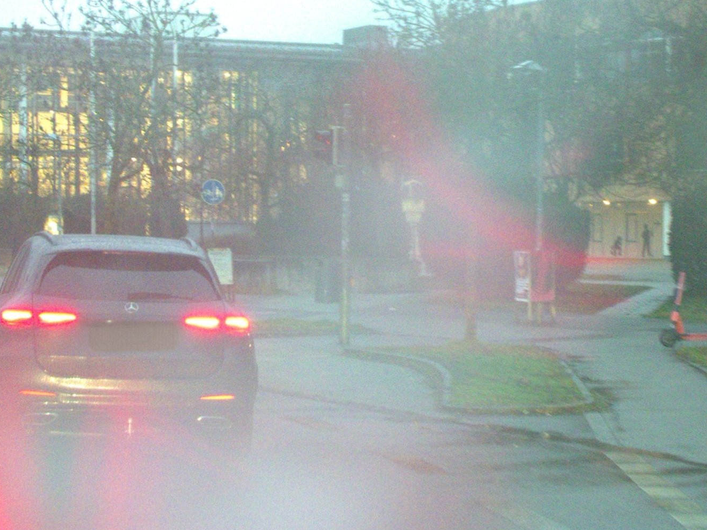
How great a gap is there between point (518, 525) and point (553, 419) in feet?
22.9

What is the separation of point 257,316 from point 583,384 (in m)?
8.43

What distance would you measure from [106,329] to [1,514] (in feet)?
4.26

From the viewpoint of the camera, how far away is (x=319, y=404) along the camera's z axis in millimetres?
11608

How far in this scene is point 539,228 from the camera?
3764 centimetres

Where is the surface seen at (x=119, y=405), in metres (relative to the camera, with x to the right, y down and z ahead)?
(-1.47, 0.88, 11.46)

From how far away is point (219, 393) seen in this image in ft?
37.7

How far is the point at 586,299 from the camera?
37542 mm

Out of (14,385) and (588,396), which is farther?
(588,396)

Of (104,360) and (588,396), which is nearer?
(104,360)

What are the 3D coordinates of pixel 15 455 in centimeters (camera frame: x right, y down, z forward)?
(-210, 118, 1130)

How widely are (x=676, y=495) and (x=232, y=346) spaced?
2.96 m

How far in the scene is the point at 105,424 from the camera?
11.4 m

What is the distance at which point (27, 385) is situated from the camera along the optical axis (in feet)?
37.2

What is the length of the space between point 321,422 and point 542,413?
19.7 feet

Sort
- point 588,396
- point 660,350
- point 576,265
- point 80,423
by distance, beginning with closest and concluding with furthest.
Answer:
point 80,423 < point 588,396 < point 660,350 < point 576,265

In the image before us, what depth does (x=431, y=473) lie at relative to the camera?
12.2 meters

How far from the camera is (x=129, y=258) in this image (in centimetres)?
1148

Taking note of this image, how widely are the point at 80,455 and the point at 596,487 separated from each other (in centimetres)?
336

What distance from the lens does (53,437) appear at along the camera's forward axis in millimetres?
11332

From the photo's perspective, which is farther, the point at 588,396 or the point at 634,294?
the point at 634,294

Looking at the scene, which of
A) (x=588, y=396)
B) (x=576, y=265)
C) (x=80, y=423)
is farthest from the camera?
(x=576, y=265)

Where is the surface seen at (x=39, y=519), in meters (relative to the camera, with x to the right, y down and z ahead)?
(-1.95, 1.57, 11.29)
